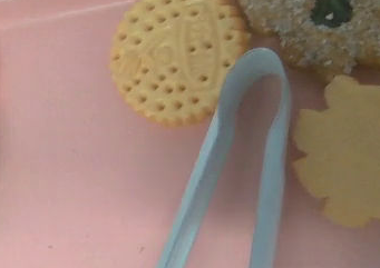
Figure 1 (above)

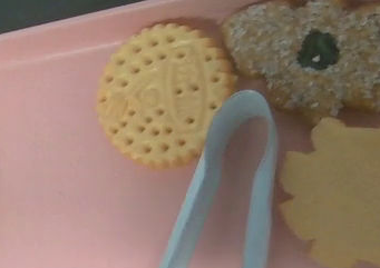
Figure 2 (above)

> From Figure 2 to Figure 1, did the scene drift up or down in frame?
up
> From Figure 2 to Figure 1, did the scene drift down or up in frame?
up
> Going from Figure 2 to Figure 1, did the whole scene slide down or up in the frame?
up
